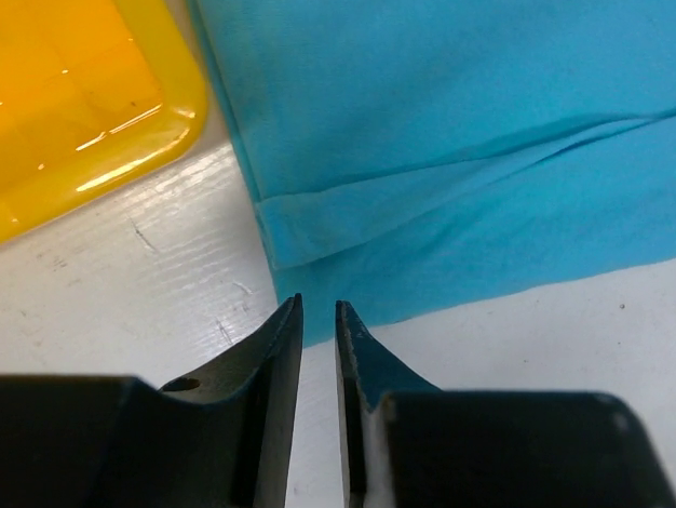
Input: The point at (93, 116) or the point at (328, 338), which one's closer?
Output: point at (93, 116)
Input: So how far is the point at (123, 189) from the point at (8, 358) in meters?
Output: 0.095
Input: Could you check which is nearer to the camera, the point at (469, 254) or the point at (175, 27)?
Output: point at (175, 27)
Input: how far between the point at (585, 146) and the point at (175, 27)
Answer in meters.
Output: 0.187
